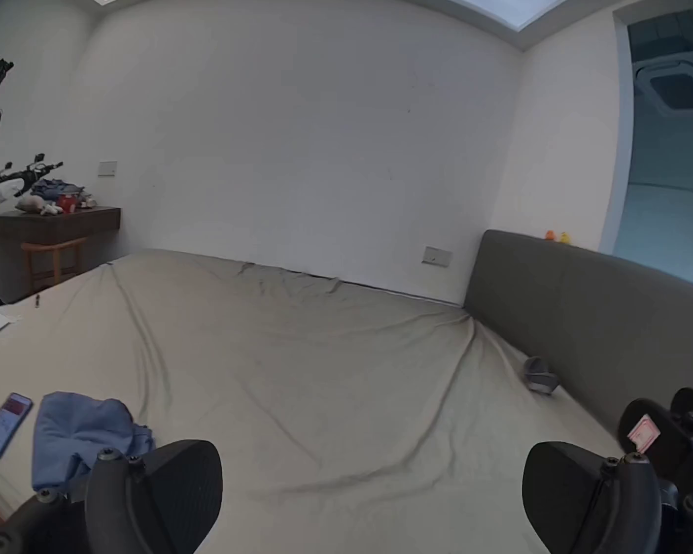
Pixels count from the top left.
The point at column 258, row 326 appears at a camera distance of 0.845 m.
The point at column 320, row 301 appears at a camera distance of 1.191 m.
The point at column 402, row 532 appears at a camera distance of 0.278 m.
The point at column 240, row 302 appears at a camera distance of 0.993 m.
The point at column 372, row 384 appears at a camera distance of 0.657 m.
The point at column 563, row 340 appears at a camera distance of 0.799 m.
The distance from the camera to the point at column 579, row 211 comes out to 0.889 m.
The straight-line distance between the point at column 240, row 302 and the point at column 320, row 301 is 0.344 m.
